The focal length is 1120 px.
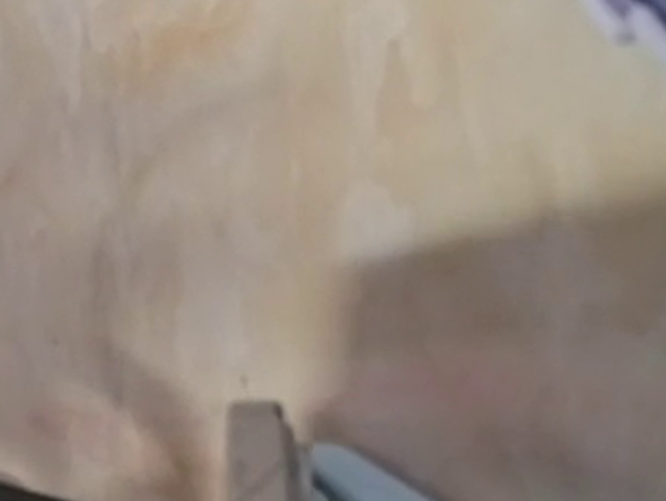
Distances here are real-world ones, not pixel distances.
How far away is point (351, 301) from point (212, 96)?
0.054 metres

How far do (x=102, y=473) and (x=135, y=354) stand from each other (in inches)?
1.39

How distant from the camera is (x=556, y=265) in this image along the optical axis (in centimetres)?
13.4

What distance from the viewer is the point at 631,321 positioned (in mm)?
125

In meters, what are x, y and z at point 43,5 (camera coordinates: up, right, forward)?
(0.060, -0.070, 0.267)

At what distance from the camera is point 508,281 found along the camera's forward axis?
0.141m

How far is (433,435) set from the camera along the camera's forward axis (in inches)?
6.03

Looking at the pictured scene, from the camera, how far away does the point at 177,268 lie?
0.214 meters

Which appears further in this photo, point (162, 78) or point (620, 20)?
point (162, 78)

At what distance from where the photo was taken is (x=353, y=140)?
0.166m

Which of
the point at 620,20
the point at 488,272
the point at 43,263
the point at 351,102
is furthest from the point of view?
the point at 43,263

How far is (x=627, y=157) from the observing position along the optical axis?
0.125 metres

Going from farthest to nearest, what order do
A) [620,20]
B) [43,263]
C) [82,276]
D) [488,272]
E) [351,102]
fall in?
[43,263] → [82,276] → [351,102] → [488,272] → [620,20]

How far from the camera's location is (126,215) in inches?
9.11

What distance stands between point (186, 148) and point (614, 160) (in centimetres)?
10.2

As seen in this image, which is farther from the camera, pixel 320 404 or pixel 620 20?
pixel 320 404

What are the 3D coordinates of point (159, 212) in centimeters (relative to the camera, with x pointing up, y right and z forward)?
(0.7, -3.4, 21.9)

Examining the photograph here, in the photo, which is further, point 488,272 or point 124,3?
point 124,3

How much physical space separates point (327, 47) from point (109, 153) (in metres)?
0.081

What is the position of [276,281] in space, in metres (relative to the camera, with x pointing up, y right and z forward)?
(-0.005, -0.009, 0.185)

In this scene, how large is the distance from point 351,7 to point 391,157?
0.96 inches

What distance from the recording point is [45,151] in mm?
268

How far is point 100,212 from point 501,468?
0.421ft
